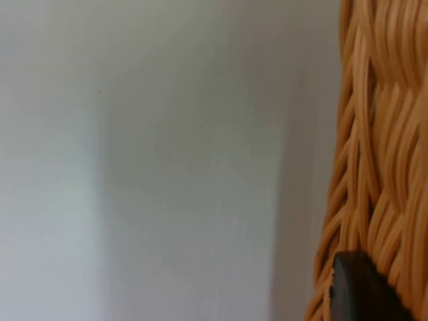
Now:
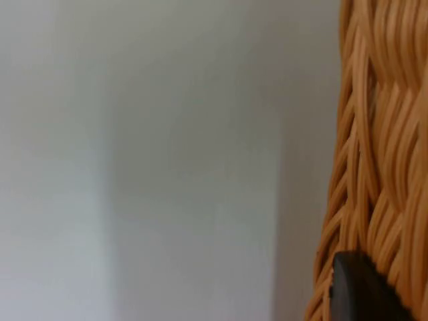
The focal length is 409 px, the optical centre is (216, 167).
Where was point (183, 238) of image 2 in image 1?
[258, 142]
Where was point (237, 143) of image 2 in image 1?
[318, 53]
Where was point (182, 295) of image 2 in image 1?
[249, 199]
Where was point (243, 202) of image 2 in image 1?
[314, 115]
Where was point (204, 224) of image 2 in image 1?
[278, 131]
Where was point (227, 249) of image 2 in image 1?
[294, 160]
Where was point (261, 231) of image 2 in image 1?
[326, 148]
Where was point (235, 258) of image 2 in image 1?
[300, 171]
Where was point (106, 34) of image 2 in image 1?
out of view
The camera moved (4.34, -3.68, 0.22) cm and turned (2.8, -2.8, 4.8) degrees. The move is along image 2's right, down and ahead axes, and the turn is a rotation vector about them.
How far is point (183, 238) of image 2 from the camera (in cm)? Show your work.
Same point in image 1: (258, 142)
Lens distortion: small
With the camera's turn undone = (258, 142) rotated by (-2.8, 2.8, -4.8) degrees = (277, 158)
Disparity in x = 277 − 183 = 94 px
Pixels from centre = 277 − 216 = 61 px
Depth = (focal length × move right − pixels from centre × move ahead) / disparity = (409 × 4.34 − 61 × 0.22) / 94 = (1775.06 − 13.42) / 94 = 1761.64 / 94 = 18.7 cm
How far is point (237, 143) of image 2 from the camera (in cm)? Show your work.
Same point in image 1: (318, 53)
Lens distortion: small
With the camera's turn undone = (318, 53) rotated by (-2.8, 2.8, -4.8) degrees = (329, 64)
Disparity in x = 329 − 237 = 92 px
Pixels from centre = 329 − 216 = 113 px
Depth = (focal length × move right − pixels from centre × move ahead) / disparity = (409 × 4.34 − 113 × 0.22) / 92 = (1775.06 − 24.86) / 92 = 1750.2 / 92 = 19.0 cm
